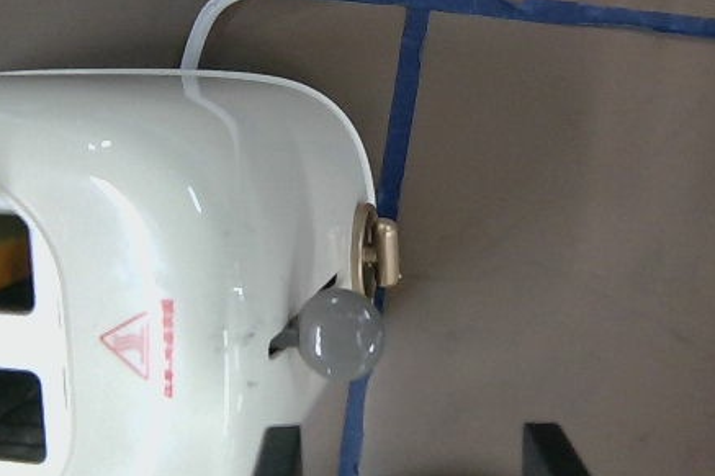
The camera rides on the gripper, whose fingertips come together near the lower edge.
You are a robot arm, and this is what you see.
how much do i slide the jaws over and up or down so they're lined up on the toaster at [156, 193]
(A) right: 5.9 centimetres, then down: 5.7 centimetres (B) left: 5.9 centimetres, then down: 5.7 centimetres (C) right: 5.9 centimetres, then up: 5.7 centimetres (D) left: 5.9 centimetres, then up: 5.7 centimetres

D

How deep is the toaster at [156, 193] relative to the fingertips, in the gripper's pointing direction?
(A) 1.3 centimetres (B) 0.7 centimetres (C) 2.3 centimetres (D) 4.2 centimetres

C

